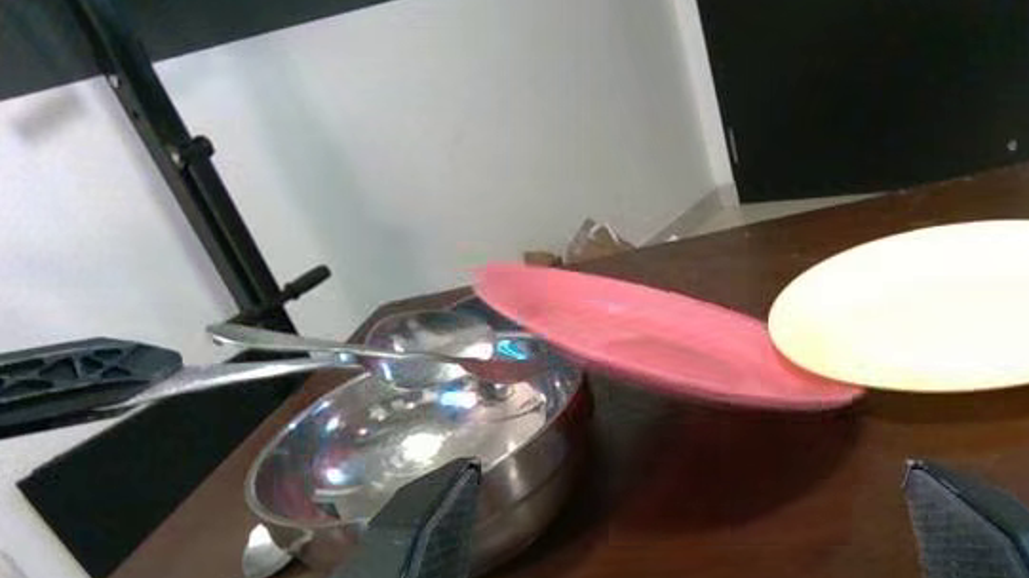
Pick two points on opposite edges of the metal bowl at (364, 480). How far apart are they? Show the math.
Physical size ≈ 15.4 cm
Edges: (246, 494), (582, 456)
Size in the image = √((582 - 246)² + (494 - 456)²) = 338 px
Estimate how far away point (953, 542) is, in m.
0.09
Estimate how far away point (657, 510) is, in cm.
36.3
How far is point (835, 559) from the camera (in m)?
0.30
